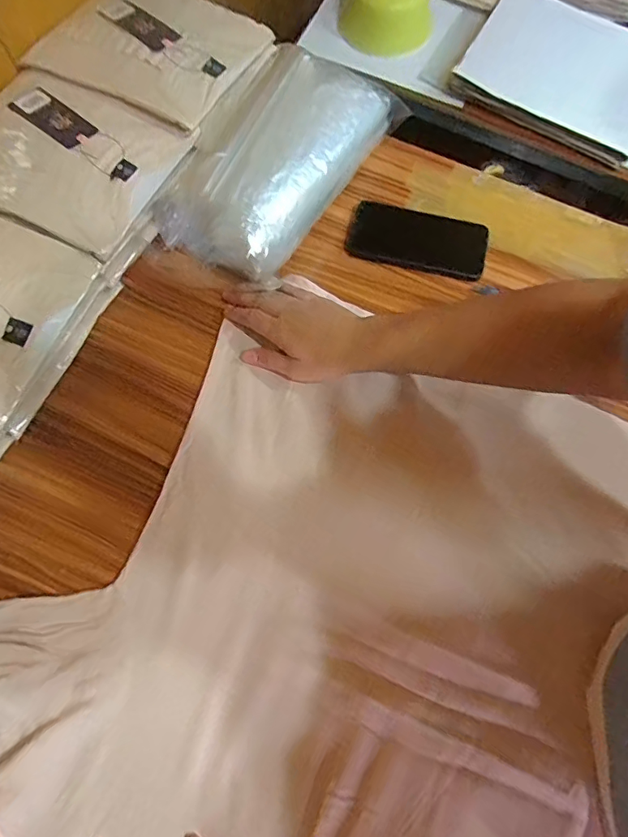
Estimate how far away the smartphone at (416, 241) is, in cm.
59.9
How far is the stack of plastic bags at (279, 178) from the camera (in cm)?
58.1
